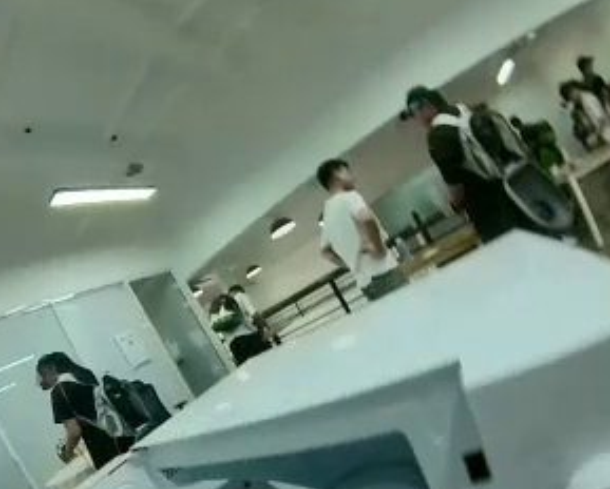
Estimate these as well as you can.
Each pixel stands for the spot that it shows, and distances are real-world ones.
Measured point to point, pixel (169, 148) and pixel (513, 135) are 4.02 m apart.
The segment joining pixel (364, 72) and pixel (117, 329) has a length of 4.27 m.
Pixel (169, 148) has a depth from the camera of 4.29 m.
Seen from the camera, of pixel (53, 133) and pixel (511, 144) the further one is pixel (53, 133).
